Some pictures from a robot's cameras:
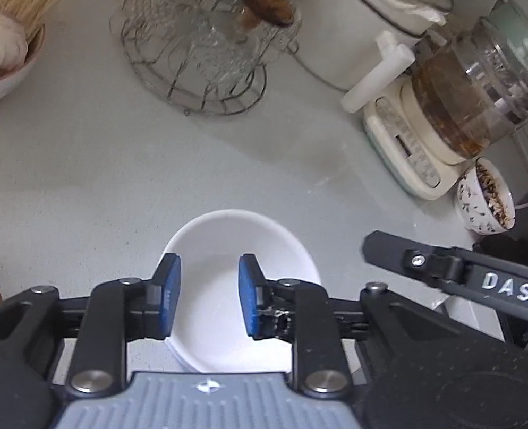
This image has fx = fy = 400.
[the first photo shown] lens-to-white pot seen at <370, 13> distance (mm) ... 407
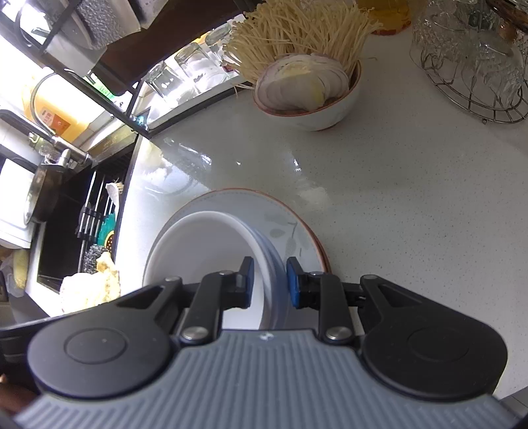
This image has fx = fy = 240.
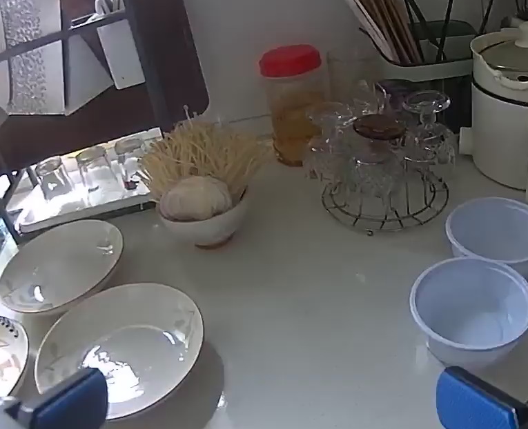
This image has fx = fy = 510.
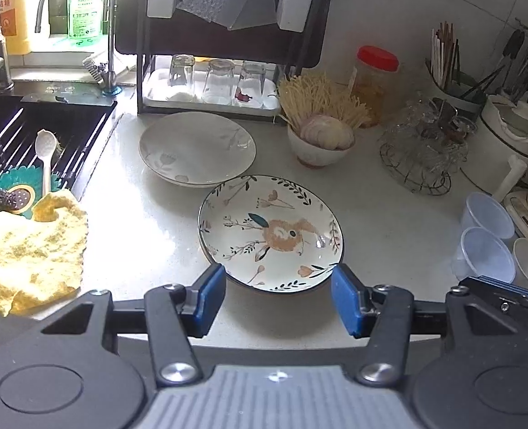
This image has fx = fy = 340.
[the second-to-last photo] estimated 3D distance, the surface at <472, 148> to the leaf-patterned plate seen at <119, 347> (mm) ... 543
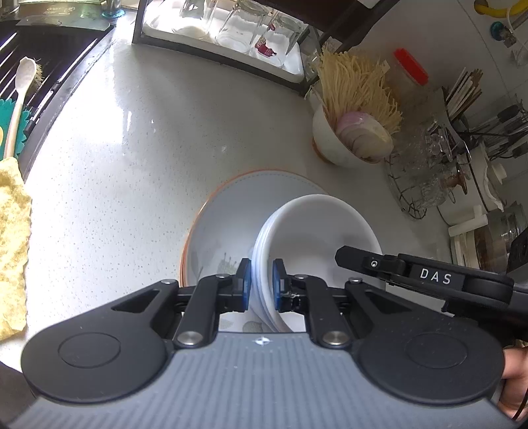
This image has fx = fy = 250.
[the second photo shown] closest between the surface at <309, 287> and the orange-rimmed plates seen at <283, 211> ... surface at <309, 287>
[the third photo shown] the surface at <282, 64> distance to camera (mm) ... 724
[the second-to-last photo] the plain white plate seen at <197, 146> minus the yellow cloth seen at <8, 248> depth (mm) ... 219
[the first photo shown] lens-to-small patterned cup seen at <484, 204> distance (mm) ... 507
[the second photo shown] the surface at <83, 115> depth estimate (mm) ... 578
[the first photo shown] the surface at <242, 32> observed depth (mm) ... 307
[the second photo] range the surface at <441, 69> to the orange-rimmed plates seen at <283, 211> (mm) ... 266
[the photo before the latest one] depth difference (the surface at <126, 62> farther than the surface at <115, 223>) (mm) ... 234
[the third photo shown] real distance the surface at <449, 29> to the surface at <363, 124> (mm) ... 327
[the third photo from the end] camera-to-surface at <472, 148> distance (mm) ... 693
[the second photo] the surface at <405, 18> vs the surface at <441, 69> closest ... surface at <441, 69>
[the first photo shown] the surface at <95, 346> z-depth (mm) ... 69
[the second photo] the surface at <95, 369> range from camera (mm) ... 34
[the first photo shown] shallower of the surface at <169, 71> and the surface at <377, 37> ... surface at <169, 71>
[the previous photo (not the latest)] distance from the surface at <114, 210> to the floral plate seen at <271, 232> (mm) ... 219
